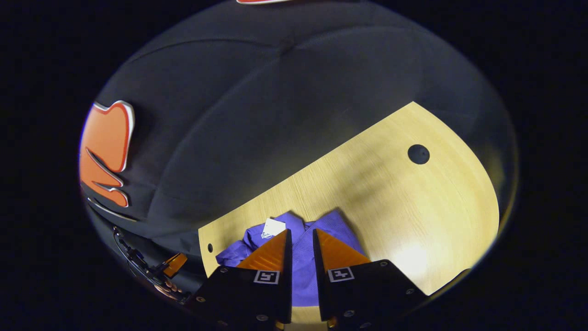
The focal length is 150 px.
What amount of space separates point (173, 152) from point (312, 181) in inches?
12.42

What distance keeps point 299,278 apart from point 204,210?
337 mm

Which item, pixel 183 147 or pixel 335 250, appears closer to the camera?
pixel 335 250

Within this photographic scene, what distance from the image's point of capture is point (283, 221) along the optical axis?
343 mm

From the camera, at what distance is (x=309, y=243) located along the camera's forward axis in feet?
0.940

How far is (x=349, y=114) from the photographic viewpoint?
0.249m

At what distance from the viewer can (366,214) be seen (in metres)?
0.265

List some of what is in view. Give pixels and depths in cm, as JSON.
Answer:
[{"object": "garment", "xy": [340, 225], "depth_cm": 27.6}]

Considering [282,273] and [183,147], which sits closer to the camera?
[282,273]

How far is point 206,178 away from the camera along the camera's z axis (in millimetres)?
238

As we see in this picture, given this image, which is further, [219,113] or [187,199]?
[187,199]

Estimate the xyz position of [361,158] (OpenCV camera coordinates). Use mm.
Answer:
(160, -32, 332)

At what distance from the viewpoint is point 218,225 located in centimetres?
49.0

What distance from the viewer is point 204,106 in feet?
0.394

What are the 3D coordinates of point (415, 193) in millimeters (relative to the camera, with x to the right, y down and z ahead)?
(247, 54, 224)

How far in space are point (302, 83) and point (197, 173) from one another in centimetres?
22.3

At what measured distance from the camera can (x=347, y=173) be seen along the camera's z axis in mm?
335

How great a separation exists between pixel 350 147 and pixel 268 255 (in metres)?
0.344
